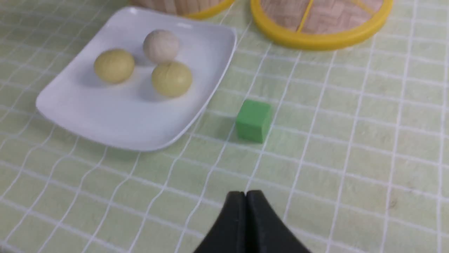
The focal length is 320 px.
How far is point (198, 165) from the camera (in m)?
0.39
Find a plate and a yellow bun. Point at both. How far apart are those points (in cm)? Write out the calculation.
Plate: at (120, 115), depth ≈ 44.4 cm
Yellow bun: at (114, 64), depth ≈ 45.4 cm
Offset in the image plane ≈ 7.4 cm
Depth offset = 45.4 - 44.4 = 1.0 cm
Straight-line distance = sqrt(offset in the image plane^2 + depth offset^2) = sqrt(7.4^2 + 1.0^2) = 7.5 cm
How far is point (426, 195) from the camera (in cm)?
33.9
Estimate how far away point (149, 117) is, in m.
0.44
